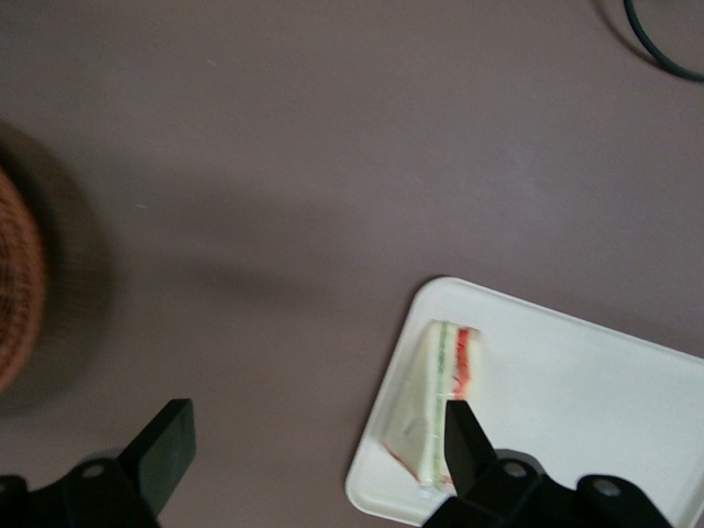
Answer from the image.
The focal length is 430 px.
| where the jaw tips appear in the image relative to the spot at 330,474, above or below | above |
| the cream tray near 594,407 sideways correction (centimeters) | 26.0 right |
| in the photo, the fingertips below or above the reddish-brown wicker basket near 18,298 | below |
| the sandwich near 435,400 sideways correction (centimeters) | 8.4 right |
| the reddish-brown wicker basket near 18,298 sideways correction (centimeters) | 27.7 left |
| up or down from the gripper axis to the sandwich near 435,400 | down |
